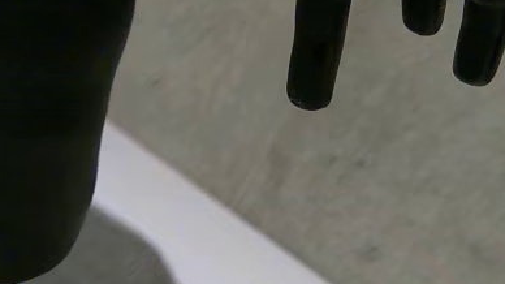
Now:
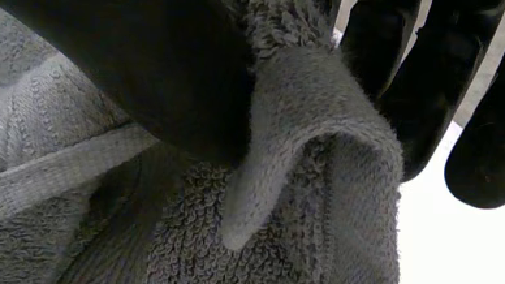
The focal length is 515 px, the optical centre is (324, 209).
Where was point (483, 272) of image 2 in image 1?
out of view
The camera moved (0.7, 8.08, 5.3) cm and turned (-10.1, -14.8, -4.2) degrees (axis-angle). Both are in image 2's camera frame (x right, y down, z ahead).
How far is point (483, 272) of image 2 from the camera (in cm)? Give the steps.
Match in image 1: out of view, so can't triangulate
Depth by eye ≈ 46.4 cm
